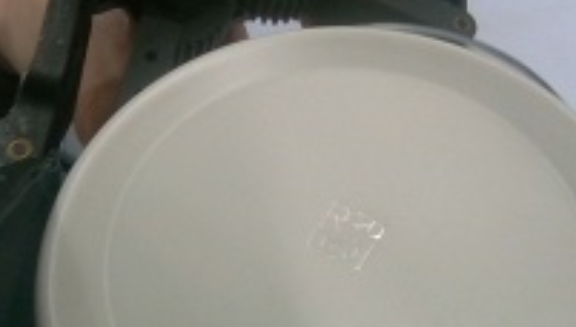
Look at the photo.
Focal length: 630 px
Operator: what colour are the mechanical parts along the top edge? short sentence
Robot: They're a dark, blackish green.
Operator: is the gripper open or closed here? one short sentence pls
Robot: I can't tell, because the round object in front blocks the view of the gripper's jaws.
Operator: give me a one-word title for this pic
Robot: Disc
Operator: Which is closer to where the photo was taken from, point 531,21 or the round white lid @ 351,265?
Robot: The round white lid @ 351,265.
